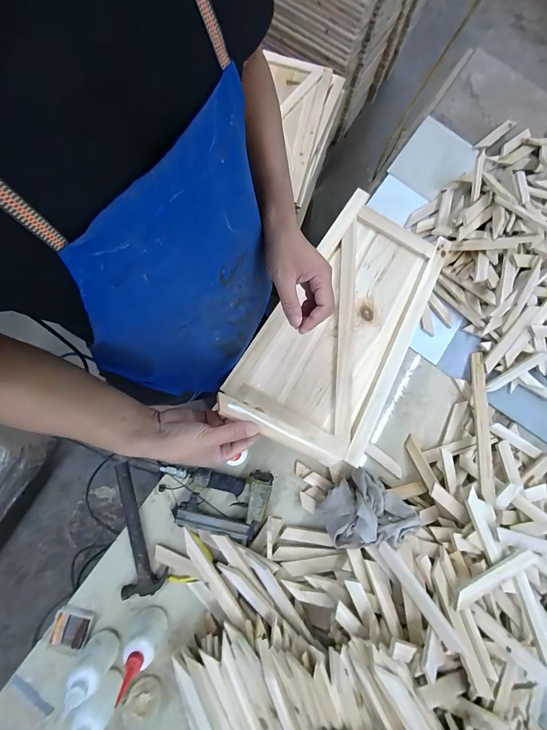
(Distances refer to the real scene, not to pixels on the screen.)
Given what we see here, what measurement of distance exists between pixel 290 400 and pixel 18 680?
0.769 meters

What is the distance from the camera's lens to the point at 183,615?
2.108ft

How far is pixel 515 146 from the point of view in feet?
2.869

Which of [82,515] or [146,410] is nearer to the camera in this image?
[146,410]

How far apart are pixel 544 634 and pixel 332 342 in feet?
2.162

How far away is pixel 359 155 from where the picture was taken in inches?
64.85

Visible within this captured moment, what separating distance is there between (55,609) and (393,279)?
1684mm

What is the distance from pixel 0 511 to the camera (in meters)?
1.065

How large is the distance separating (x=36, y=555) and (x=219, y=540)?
1096 mm

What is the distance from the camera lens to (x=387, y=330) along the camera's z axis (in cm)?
53.6

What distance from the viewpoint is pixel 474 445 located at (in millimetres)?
701

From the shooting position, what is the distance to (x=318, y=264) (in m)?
0.364

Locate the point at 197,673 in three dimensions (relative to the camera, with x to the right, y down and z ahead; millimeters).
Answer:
(-142, 572, 550)

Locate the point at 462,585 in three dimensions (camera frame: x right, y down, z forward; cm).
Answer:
(35.5, 41.5, 55.9)

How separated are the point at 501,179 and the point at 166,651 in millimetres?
1438

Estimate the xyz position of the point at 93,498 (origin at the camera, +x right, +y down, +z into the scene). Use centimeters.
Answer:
(-75.4, 55.9, 124.0)

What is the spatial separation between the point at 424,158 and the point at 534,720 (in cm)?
138.8

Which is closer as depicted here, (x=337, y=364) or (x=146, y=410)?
(x=146, y=410)

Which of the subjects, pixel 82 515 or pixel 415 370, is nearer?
pixel 415 370

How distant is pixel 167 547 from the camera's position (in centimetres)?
64.9

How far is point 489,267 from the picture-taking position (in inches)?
28.79

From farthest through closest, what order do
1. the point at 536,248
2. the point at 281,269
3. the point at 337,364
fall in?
the point at 536,248 > the point at 337,364 > the point at 281,269

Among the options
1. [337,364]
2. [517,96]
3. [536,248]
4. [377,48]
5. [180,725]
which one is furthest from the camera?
[377,48]
